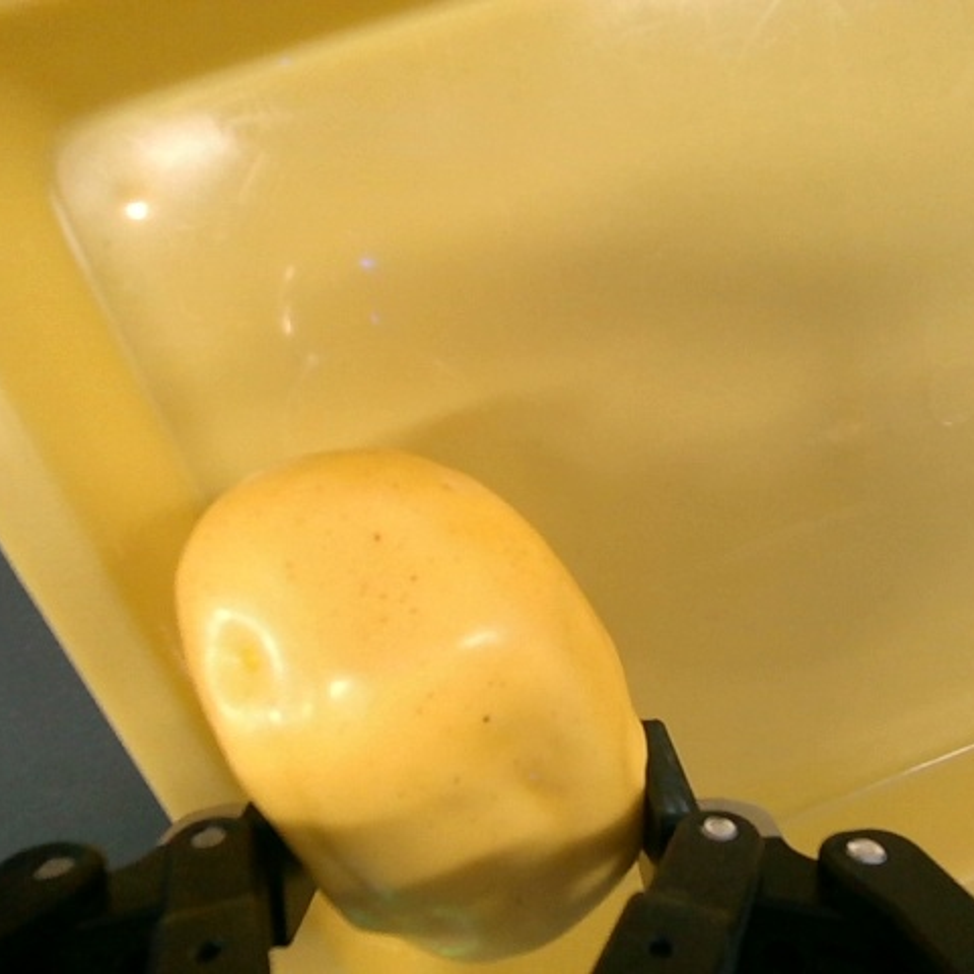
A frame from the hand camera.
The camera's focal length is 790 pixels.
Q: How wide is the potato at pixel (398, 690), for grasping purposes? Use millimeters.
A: The breadth of the potato at pixel (398, 690) is about 57 mm.
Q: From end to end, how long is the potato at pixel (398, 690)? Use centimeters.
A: Along its longest axis, the potato at pixel (398, 690) measures 8.3 cm.
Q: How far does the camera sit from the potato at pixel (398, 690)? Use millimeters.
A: The distance between the lens and the potato at pixel (398, 690) is 104 mm.
